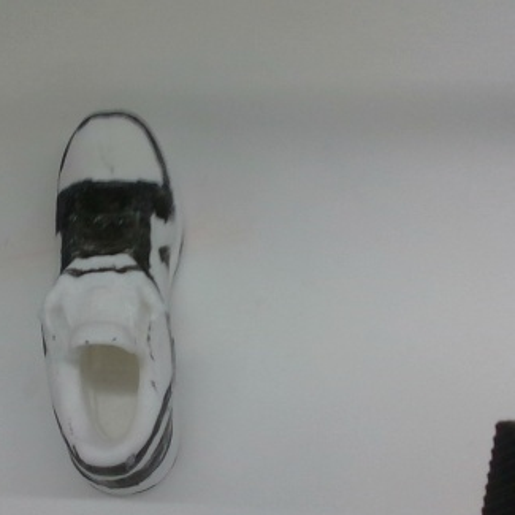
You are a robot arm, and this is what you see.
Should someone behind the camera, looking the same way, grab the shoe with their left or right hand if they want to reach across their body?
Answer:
right
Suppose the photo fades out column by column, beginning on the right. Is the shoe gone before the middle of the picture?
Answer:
no
